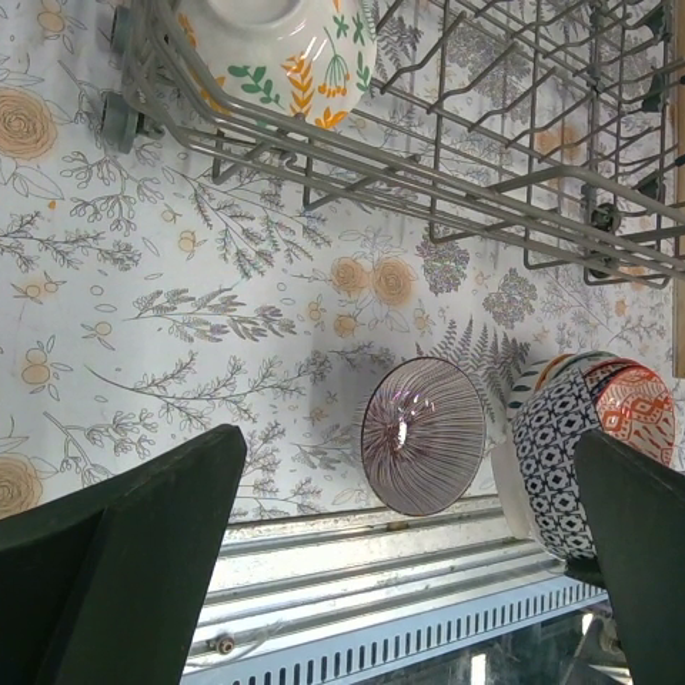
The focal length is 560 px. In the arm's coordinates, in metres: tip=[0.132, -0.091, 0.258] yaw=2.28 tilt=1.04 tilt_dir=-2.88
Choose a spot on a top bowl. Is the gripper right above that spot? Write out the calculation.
Top bowl: at (296, 57)
Going straight down, the gripper lands at: (173, 384)
Error right in the image ≈ 0.031 m
Error up in the image ≈ 0.171 m
Image right, in the arm's axes = (cos(yaw), sin(yaw)) = (cos(2.28), sin(2.28)) = (-0.651, 0.759)
Image up, in the arm's axes = (-sin(yaw), cos(yaw)) = (-0.759, -0.651)
Move = error right · image right + error up · image up = 0.031 · (-0.651, 0.759) + 0.171 · (-0.759, -0.651) = (-0.150, -0.088) m
Target = tip + move = (0.132, -0.091) + (-0.150, -0.088) = (-0.018, -0.179) m
Distance to move = √((-0.150)² + (-0.088)²) = 0.174 m
Lined up (within 0.02 m)? 0.174 ≥ 0.02, so no
